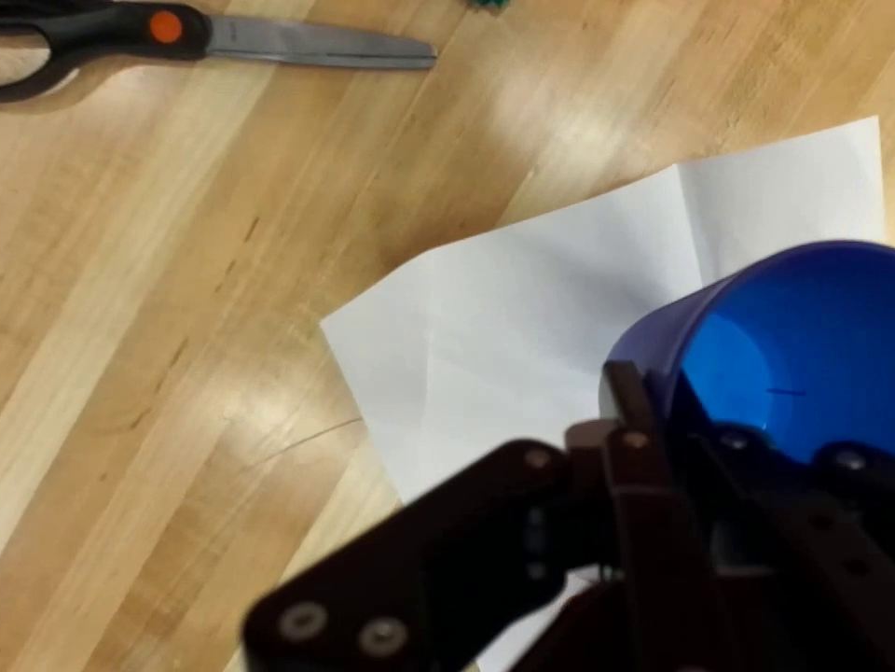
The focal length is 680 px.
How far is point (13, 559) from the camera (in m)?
0.296
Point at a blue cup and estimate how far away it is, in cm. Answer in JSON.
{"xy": [835, 346], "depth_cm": 19.9}
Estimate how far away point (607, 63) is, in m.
0.280
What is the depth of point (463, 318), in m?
0.259
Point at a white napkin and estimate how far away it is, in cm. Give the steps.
Position in the image: (471, 343)
Endpoints: (356, 399), (882, 200)
Size in pixels = √((882 - 356)² + (399 - 200)²) = 562 px
Real size ≈ 23.5 cm
Distance from the camera = focal length × real size / size in pixels = 680 × 23.5 / 562 = 28.4 cm
